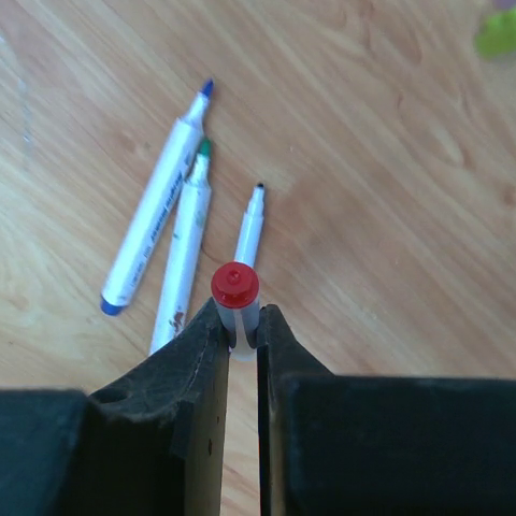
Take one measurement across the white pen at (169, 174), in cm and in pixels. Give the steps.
Physical size: about 11.1 cm
Edge pixels: (108, 314), (211, 80)
Apparent size = sqrt((211 - 108)^2 + (314 - 80)^2) = 256 px
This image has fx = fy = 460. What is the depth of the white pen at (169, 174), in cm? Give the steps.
Distance = focal length * physical size / apparent size = 460 * 11.1 / 256 = 19.9 cm
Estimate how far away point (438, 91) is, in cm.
20.8
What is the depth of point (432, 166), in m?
0.217
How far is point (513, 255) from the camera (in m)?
0.233
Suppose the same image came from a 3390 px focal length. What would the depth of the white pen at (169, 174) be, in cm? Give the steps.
Distance = focal length * physical size / apparent size = 3390 * 11.1 / 256 = 147.0 cm
